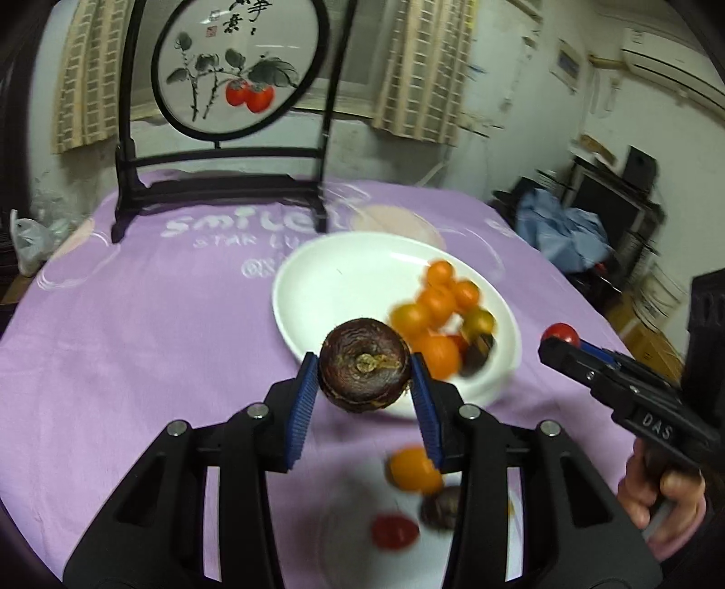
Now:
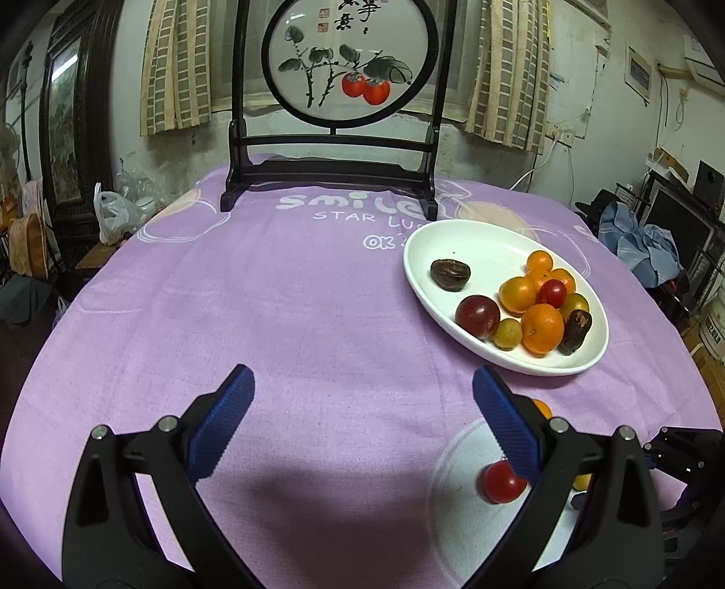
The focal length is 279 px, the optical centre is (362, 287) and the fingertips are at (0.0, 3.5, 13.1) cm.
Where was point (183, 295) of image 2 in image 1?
[74, 350]
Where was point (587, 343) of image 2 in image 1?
[490, 367]
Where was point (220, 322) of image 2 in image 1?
[105, 380]
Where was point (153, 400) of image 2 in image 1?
[65, 462]
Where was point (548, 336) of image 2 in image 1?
[440, 367]
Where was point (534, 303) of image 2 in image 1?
[425, 330]
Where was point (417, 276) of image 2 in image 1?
[285, 312]
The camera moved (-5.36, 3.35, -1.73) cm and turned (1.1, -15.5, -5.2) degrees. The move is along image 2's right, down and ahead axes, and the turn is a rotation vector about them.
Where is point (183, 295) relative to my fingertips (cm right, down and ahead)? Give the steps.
Match in image 1: (74, 350)
Lens distortion: too large to triangulate
Depth ≈ 23.9 cm
Right of the camera ≈ -18.0 cm
Down from the camera ≈ 0.8 cm
From the fingertips = (right, down, depth) − fingertips = (-18.0, 0.8, 23.9) − (0.0, 3.5, 13.1) = (-18.0, -2.7, 10.8) cm
Between the fingers? no
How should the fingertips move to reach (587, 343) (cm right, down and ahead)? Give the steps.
Match in image 1: (490, 367)
Lens distortion: too large to triangulate
Depth ≈ 21.9 cm
Right of the camera ≈ 23.8 cm
Down from the camera ≈ 5.9 cm
From the fingertips = (right, down, depth) − fingertips = (23.8, 5.9, 21.9) − (0.0, 3.5, 13.1) = (23.8, 2.4, 8.8) cm
Between the fingers? no
